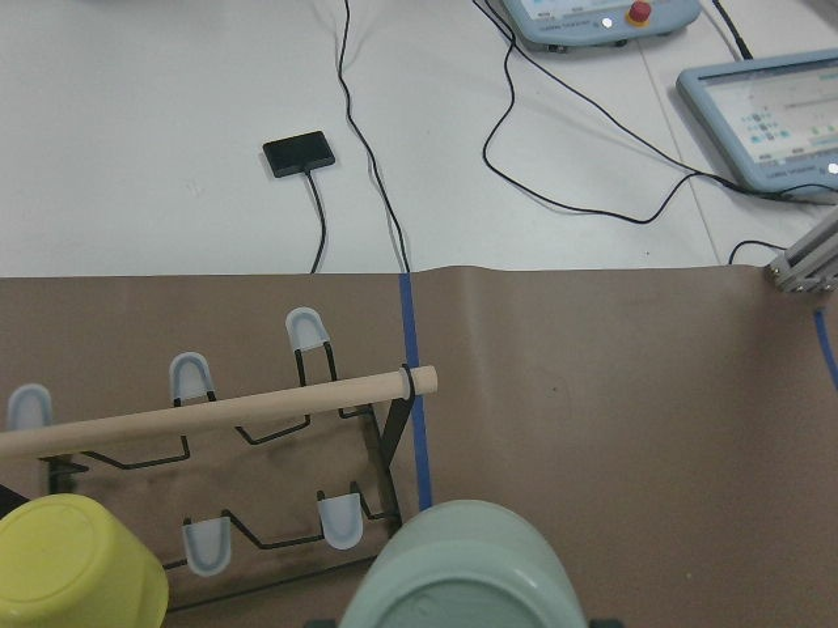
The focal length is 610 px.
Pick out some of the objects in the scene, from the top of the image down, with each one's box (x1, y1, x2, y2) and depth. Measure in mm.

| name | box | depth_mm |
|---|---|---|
| small black box | [263, 131, 335, 178] | 698 |
| yellow cup | [0, 495, 168, 628] | 260 |
| light green cup | [339, 501, 587, 628] | 175 |

